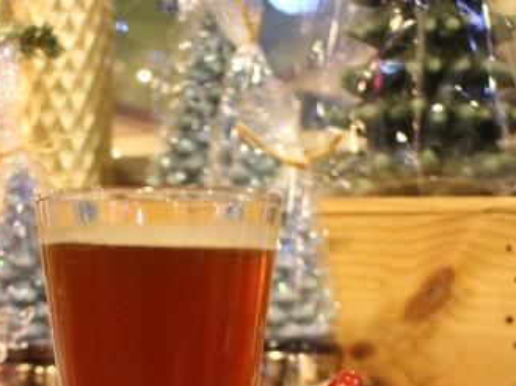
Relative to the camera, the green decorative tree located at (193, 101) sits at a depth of 888 mm.
